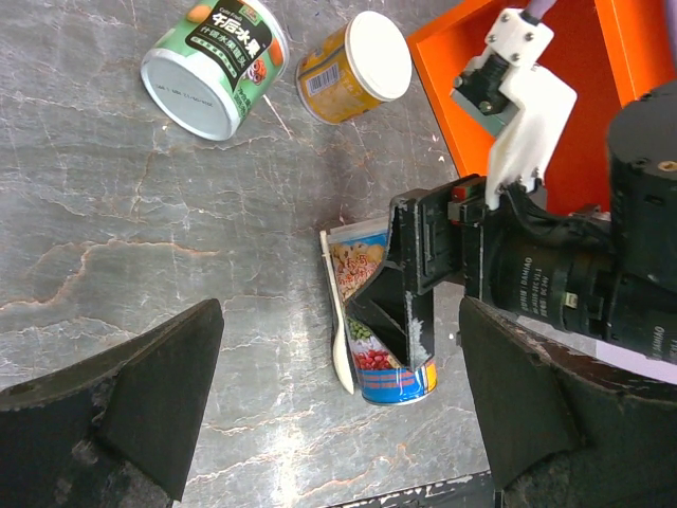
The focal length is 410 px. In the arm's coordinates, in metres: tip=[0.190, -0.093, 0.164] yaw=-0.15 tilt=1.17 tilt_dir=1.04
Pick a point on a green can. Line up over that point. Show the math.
Green can: at (215, 64)
Spot straight below the gripper: (180, 310)
Gap right in the image ≈ -0.012 m (measured in the arm's xy plane; from this camera angle, the point appears right of the landing spot)
Gap up in the image ≈ 0.135 m
Image right, in the arm's axes = (cos(yaw), sin(yaw)) = (cos(-0.15), sin(-0.15)) = (0.989, -0.149)
Image up, in the arm's axes = (-sin(yaw), cos(yaw)) = (0.149, 0.989)
Move = gap right × image right + gap up × image up = -0.012 × (0.989, -0.149) + 0.135 × (0.149, 0.989) = (0.008, 0.135) m
New position = tip + move = (0.190, -0.093) + (0.008, 0.135) = (0.198, 0.042) m
Length of the move = √(0.008² + 0.135²) = 0.135 m
Lined up to begin with (within 0.02 m)? 0.135 ≥ 0.02, so no
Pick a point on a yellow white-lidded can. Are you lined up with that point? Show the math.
Yellow white-lidded can: at (358, 71)
Spot straight below the gripper: (180, 310)
Gap right in the image ≈ 0.092 m
Gap up in the image ≈ 0.171 m
Image right, in the arm's axes = (cos(yaw), sin(yaw)) = (cos(-0.15), sin(-0.15)) = (0.989, -0.149)
Image up, in the arm's axes = (-sin(yaw), cos(yaw)) = (0.149, 0.989)
Move = gap right × image right + gap up × image up = 0.092 × (0.989, -0.149) + 0.171 × (0.149, 0.989) = (0.116, 0.155) m
New position = tip + move = (0.190, -0.093) + (0.116, 0.155) = (0.306, 0.062) m
Length of the move = √(0.116² + 0.155²) = 0.194 m
Lined up (within 0.02 m)? 0.194 ≥ 0.02, so no
